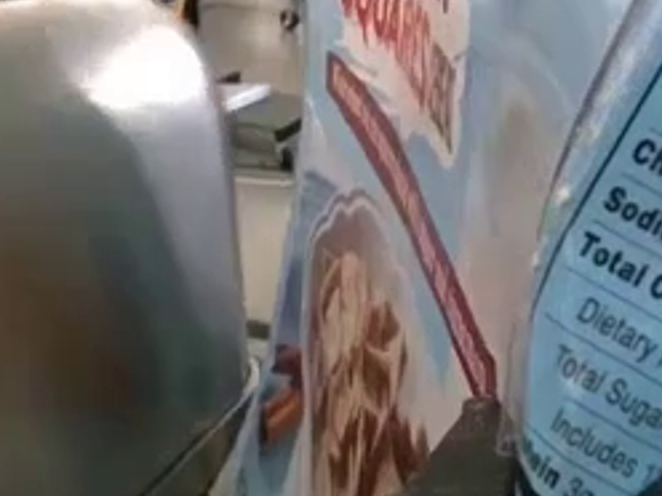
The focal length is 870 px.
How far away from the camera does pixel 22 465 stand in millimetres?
237

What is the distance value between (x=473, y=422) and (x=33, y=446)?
0.18 m

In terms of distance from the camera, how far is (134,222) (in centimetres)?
26.0

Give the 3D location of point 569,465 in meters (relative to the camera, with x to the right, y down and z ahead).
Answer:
(0.021, 0.019, 0.073)

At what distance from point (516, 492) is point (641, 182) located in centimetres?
3.2

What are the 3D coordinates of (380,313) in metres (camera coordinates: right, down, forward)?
(0.009, 0.011, 0.143)

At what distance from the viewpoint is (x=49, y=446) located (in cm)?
24.4

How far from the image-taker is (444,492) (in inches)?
3.06

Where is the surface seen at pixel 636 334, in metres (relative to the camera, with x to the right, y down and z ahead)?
(0.025, 0.007, 0.069)

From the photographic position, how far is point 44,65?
0.785ft

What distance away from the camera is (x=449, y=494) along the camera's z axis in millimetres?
77

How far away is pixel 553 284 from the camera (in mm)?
71

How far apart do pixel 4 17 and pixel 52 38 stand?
0.01 meters

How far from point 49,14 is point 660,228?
8.64 inches

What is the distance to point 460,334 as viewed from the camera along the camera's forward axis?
0.373 ft

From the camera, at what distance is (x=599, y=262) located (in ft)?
0.23

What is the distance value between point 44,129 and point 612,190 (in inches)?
7.53

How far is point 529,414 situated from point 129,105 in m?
0.21
